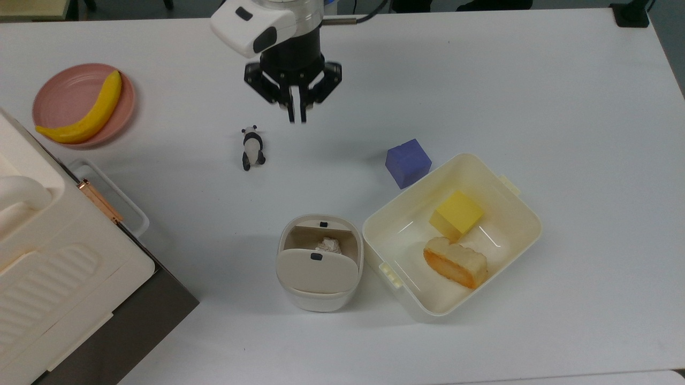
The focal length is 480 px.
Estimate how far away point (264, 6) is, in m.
0.504
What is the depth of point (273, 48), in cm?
56.3
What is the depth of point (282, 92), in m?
0.647
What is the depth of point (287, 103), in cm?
67.3
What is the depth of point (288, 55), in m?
0.566
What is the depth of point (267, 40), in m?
0.515
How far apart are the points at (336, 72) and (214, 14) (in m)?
0.177
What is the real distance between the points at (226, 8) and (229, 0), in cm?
1.1
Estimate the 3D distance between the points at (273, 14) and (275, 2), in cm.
1.2
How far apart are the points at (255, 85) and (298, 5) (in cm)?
16.5
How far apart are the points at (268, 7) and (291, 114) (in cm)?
20.8
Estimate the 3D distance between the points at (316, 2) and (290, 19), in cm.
3.5
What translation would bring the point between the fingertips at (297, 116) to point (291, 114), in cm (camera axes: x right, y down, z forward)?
-0.8, 0.0, -2.0
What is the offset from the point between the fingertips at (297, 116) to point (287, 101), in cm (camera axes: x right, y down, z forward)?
-1.1, -1.4, -4.6
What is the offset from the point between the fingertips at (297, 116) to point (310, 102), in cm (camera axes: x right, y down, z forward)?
2.1, -1.3, -4.4
